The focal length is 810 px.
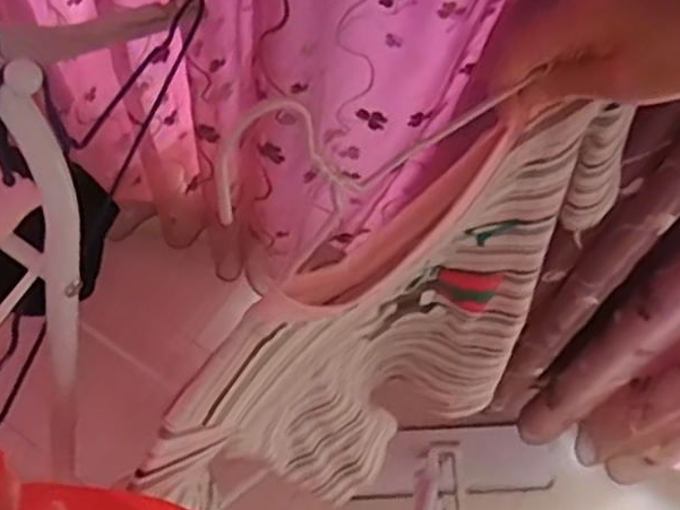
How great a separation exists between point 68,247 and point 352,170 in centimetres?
67.3

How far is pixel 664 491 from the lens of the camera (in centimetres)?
135.6

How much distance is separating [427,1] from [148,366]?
0.79 m

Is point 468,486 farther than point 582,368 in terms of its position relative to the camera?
Yes

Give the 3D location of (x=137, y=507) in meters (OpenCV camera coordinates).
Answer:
(-0.115, 0.143, 0.447)

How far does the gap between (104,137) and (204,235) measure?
23.2 centimetres

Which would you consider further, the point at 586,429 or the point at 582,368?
the point at 586,429

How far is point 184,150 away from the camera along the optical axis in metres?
1.16

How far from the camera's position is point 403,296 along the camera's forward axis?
0.71 meters

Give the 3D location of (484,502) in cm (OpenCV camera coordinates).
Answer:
(23.1, 39.7, 130.5)

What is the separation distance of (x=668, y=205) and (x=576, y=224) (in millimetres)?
77

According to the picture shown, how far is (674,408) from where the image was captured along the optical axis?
37.82 inches

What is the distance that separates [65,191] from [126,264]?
1.00 metres

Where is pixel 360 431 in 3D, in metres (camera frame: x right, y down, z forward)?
(0.020, 0.178, 0.814)

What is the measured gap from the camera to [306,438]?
76.2cm

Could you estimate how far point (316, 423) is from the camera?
0.75 meters

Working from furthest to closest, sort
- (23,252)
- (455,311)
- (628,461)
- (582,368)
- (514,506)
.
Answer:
(514,506), (628,461), (582,368), (455,311), (23,252)

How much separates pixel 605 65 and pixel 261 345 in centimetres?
23.5

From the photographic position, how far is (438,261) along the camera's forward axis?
0.64 m

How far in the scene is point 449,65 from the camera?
0.87 metres

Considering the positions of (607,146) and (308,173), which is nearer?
(607,146)

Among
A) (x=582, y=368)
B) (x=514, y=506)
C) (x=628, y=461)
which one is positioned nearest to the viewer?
(x=582, y=368)

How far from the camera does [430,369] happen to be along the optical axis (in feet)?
2.74
